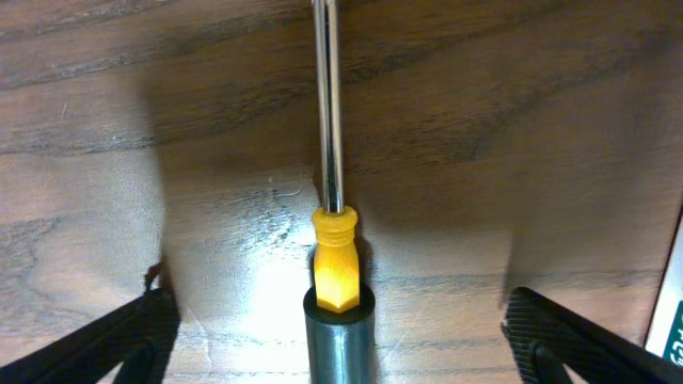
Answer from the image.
Need the vertical delta between the gripper's pointing axis and the screwdriver at x=339, y=298 in gripper coordinates. Answer in inches.
0.6 up
